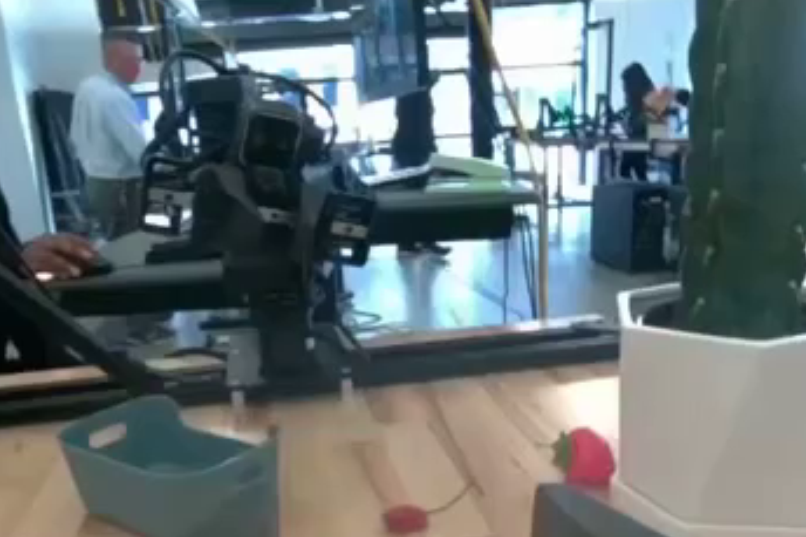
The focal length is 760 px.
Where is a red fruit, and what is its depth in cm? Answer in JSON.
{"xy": [582, 453], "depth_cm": 53.9}
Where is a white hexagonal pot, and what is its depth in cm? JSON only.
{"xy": [739, 406], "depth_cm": 39.3}
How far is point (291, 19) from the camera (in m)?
3.799
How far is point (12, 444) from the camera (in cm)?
69.1
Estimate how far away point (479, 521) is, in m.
0.499
